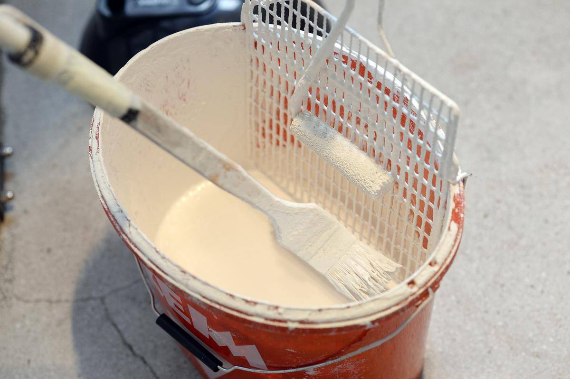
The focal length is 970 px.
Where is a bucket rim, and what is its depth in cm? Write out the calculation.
Position in the image: (262, 307)
Edges: (94, 182), (422, 299)
Apparent size = sqrt((422 - 94)^2 + (299 - 182)^2) = 348 px
Real size ≈ 25.9 cm
Depth = focal length * real size / apparent size = 970 * 25.9 / 348 = 72.2 cm
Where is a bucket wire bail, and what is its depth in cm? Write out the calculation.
Position in the image: (216, 362)
Edges: (157, 324), (428, 303)
Apparent size = sqrt((428 - 157)^2 + (324 - 303)^2) = 272 px
Real size ≈ 23.3 cm
Depth = focal length * real size / apparent size = 970 * 23.3 / 272 = 83.1 cm
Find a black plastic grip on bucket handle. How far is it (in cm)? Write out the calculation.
Position in the image: (188, 342)
Edges: (158, 317), (219, 368)
Apparent size = sqrt((219 - 158)^2 + (368 - 317)^2) = 80 px
Real size ≈ 6.8 cm
Depth = focal length * real size / apparent size = 970 * 6.8 / 80 = 82.5 cm
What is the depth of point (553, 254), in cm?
102.6
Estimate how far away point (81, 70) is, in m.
0.657
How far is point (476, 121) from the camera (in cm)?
115.0
